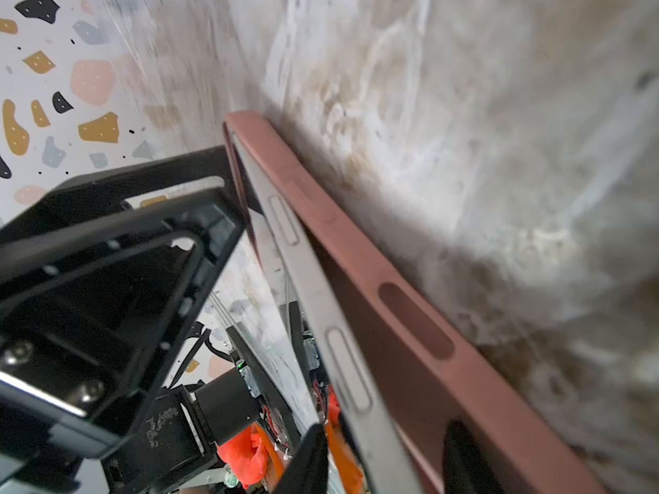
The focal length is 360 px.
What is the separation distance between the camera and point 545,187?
46mm

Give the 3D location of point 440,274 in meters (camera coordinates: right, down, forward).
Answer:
(0.024, 0.006, 0.075)

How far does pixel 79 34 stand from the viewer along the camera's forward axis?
1.835 ft

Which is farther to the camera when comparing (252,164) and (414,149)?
(252,164)

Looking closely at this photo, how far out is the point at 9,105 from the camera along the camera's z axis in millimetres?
550

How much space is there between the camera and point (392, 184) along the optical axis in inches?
3.08

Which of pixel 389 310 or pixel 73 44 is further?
pixel 73 44

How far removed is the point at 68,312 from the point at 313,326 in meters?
0.088

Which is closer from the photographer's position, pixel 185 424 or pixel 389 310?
pixel 389 310

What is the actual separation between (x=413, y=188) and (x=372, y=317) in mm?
29

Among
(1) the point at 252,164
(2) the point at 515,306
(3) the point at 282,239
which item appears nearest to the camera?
(2) the point at 515,306

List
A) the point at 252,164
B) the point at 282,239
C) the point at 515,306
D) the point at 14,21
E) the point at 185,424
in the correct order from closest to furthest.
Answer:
the point at 515,306 < the point at 282,239 < the point at 252,164 < the point at 185,424 < the point at 14,21

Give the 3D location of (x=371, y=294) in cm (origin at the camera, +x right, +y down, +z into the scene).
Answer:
(1.0, 1.0, 8.1)

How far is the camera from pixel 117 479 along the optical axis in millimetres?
362

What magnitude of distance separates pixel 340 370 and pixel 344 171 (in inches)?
1.87

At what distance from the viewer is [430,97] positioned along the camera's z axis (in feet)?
0.193

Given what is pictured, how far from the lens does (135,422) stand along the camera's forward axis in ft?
0.420

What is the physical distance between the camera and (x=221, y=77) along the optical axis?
152 mm

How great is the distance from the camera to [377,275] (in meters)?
0.084

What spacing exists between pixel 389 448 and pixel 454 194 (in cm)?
4.3

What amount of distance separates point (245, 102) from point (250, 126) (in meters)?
0.027

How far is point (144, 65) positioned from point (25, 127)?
1.208ft

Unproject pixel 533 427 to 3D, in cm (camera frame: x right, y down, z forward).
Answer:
(3.8, 3.2, 6.2)
